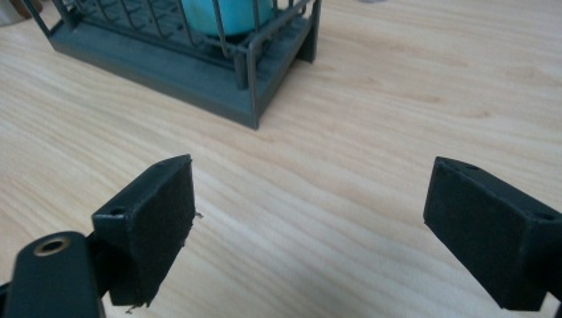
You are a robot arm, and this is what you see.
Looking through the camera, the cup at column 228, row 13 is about 6.7 inches away.
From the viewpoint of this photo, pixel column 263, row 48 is 8.0 inches away.
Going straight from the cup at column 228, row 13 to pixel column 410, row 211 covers 6.0 inches.
